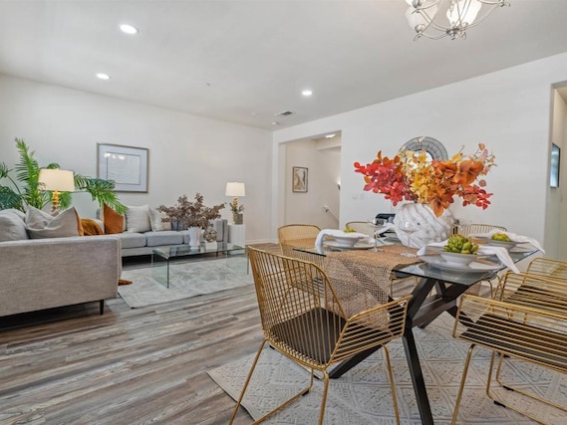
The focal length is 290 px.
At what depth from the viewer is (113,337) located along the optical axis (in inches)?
82.5

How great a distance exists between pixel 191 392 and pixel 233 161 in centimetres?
528

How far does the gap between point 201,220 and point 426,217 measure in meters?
2.80

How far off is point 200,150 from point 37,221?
3.66 metres

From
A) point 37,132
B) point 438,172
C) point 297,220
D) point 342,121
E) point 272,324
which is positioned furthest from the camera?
point 297,220

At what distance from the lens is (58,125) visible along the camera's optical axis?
445cm

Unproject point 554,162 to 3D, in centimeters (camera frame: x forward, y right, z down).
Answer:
(405, 373, -69)

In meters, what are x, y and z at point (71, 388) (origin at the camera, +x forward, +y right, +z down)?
(1.54, -1.13, 0.94)

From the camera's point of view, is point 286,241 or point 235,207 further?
point 235,207

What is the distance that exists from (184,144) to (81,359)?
4525 mm

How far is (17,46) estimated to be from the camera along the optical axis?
3.24 m

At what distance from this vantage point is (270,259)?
116cm

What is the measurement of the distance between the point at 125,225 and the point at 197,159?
1960mm

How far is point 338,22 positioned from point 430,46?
3.56ft

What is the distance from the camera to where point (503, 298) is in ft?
5.56

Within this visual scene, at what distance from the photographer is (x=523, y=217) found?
135 inches

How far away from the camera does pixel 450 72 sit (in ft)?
11.9

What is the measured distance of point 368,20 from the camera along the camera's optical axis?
2.61 m

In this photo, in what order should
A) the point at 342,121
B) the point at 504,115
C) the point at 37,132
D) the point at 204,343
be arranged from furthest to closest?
the point at 342,121 → the point at 37,132 → the point at 504,115 → the point at 204,343

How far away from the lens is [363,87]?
13.6 ft

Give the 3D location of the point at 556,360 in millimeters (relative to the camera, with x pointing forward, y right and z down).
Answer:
(1127, 1046, 569)

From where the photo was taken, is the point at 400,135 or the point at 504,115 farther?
the point at 400,135

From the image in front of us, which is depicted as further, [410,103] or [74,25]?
[410,103]
